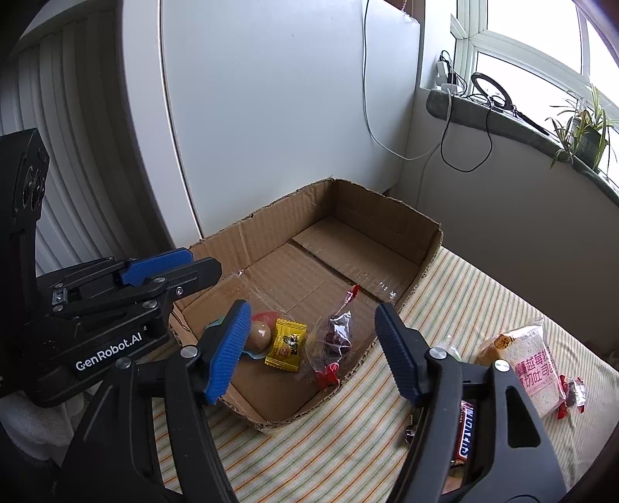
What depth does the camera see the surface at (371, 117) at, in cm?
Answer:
43 cm.
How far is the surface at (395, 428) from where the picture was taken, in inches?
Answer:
It's 5 in away.
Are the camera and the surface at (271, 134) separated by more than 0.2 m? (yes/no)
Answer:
yes
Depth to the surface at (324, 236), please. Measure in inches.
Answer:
Somewhere near 12 in.
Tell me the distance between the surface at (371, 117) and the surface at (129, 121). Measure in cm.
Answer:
Roughly 43 cm in a straight line.
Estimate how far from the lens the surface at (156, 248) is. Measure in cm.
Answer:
35 cm, roughly.
